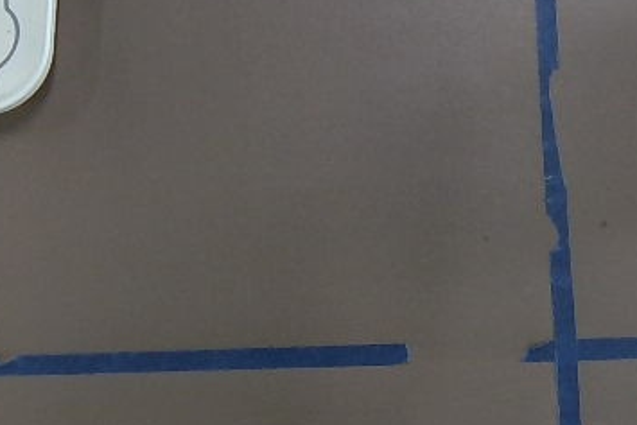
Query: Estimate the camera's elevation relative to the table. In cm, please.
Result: 39.2
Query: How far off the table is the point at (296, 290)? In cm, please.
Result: 0.0
